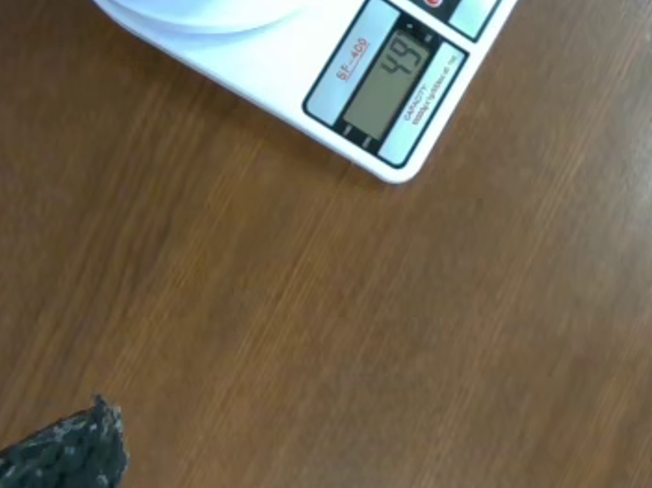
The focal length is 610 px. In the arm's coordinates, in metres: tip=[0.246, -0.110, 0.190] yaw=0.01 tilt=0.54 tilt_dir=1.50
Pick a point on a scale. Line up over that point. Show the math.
Scale: at (340, 21)
Spot straight below the gripper: (389, 339)
Error right in the image: about -0.027 m
Error up in the image: about 0.149 m
Image right, in the arm's axes = (cos(yaw), sin(yaw)) = (cos(0.01), sin(0.01)) = (1.000, 0.010)
Image up, in the arm's axes = (-sin(yaw), cos(yaw)) = (-0.010, 1.000)
Move = error right * image right + error up * image up = -0.027 * (1.000, 0.010) + 0.149 * (-0.010, 1.000) = (-0.028, 0.149) m
Goal = tip + move = (0.246, -0.110) + (-0.028, 0.149) = (0.218, 0.039) m
Length of the move = sqrt((-0.028)^2 + 0.149^2) = 0.152 m
Lined up already (within 0.02 m)? 0.152 >= 0.02, so no
